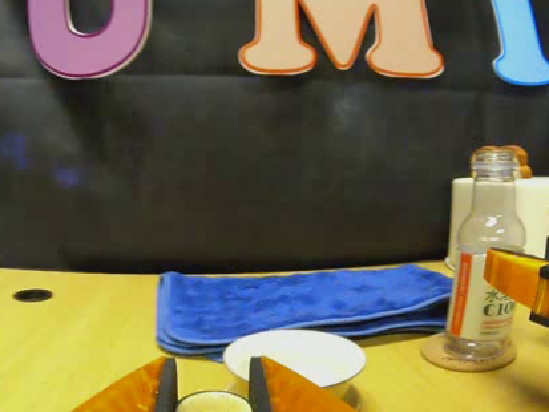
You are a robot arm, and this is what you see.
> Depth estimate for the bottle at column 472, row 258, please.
323 mm or so.
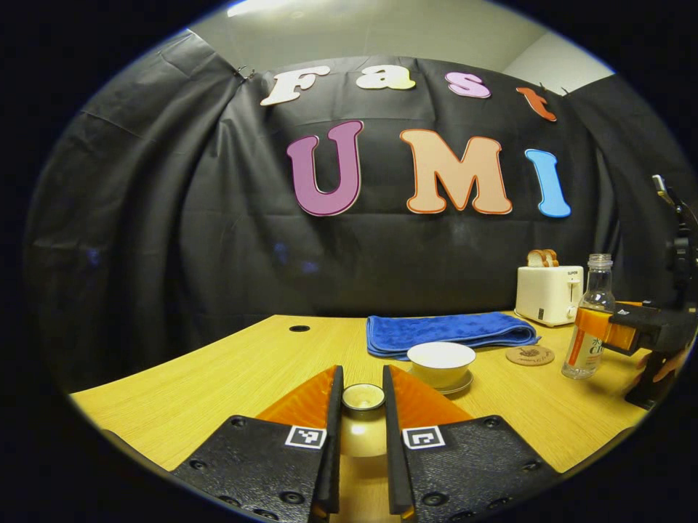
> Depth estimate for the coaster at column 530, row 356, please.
272 mm or so.
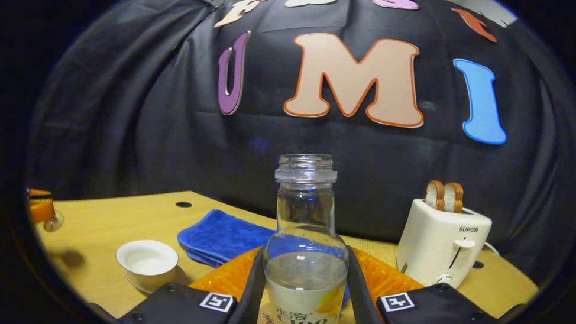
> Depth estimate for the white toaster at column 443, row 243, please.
159 mm or so.
